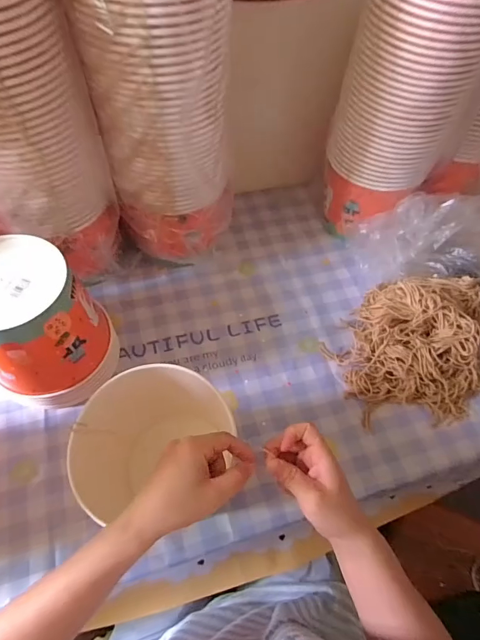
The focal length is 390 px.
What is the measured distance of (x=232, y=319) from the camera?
2.052 feet

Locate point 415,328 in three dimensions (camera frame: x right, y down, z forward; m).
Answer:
(0.253, 0.014, 0.560)

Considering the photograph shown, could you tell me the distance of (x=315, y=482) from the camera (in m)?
0.352

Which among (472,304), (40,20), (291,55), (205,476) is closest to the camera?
(205,476)

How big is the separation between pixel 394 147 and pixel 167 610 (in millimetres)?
693

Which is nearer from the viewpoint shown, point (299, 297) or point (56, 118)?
point (56, 118)

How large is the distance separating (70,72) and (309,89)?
54.3 cm

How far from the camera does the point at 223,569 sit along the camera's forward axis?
0.522 meters

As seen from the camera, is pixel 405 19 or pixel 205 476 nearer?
pixel 205 476

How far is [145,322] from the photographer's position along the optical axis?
2.031 feet

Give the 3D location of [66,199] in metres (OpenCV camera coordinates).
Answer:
(-0.212, -0.146, 0.503)

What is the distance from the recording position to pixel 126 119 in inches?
17.40

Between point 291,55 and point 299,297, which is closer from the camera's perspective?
point 299,297

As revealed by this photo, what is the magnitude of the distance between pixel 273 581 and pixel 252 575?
33 mm

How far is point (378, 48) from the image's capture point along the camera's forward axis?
0.473 m

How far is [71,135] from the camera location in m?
0.457

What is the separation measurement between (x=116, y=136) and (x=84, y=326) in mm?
224

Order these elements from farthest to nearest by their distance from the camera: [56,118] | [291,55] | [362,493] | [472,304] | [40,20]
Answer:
[291,55] → [472,304] → [362,493] → [56,118] → [40,20]

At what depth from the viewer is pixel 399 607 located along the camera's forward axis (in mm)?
348

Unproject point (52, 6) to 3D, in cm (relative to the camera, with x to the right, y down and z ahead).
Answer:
(-16.7, -28.0, 37.8)

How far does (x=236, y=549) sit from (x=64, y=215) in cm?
49.9

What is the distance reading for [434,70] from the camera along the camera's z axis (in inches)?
18.07

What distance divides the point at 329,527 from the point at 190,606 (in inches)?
11.77
